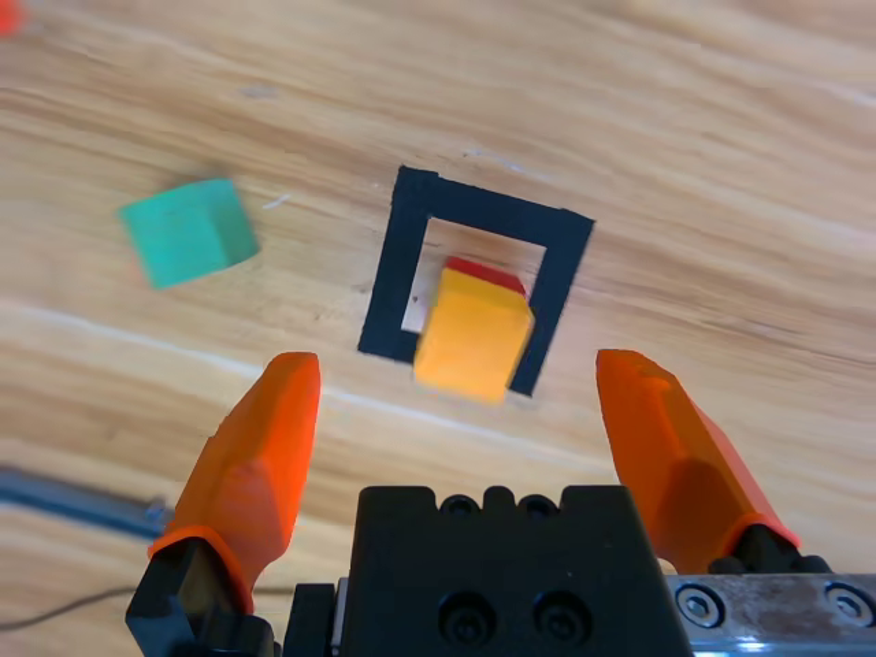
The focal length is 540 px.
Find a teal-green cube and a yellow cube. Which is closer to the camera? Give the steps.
Teal-green cube: pixel (189, 232), depth ≈ 24.4 cm
Yellow cube: pixel (479, 325), depth ≈ 20.9 cm
Depths: 20.9 < 24.4
Answer: yellow cube
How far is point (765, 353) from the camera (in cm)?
28.8
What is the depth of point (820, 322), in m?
0.281
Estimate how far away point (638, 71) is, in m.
0.249
